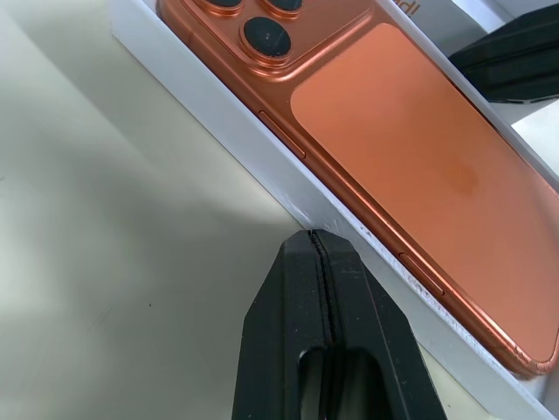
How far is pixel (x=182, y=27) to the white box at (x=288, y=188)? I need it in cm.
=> The real-world distance between pixel (x=182, y=27) and the white box at (x=288, y=188) is approximately 5.0 cm.
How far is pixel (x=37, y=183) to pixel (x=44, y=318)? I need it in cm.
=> The real-world distance between pixel (x=37, y=183) and pixel (x=44, y=318) is approximately 3.5 cm.
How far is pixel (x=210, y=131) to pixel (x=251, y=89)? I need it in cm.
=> The real-world distance between pixel (x=210, y=131) and pixel (x=251, y=89) is approximately 2.3 cm.
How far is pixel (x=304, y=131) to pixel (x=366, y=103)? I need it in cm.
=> The real-world distance between pixel (x=304, y=131) and pixel (x=366, y=103) is approximately 2.5 cm.
